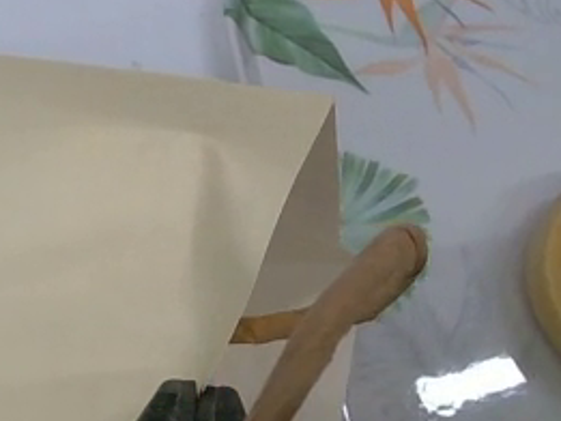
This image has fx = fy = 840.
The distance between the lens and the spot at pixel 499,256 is 34 cm.
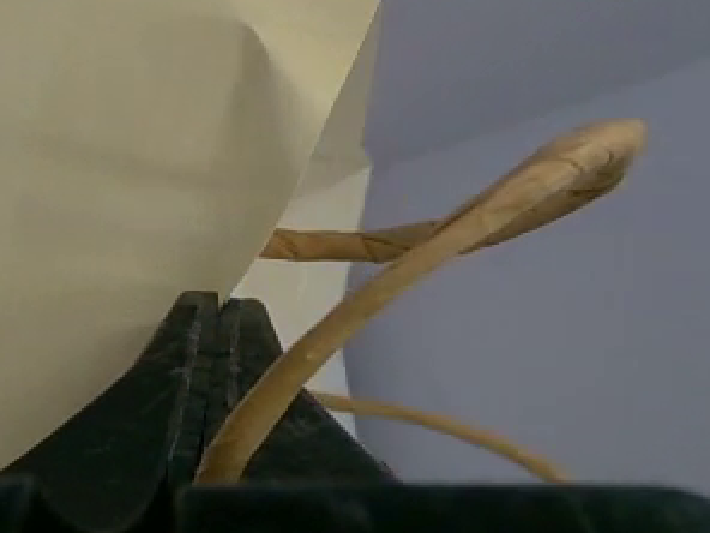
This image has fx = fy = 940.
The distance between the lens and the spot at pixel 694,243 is 91 cm.
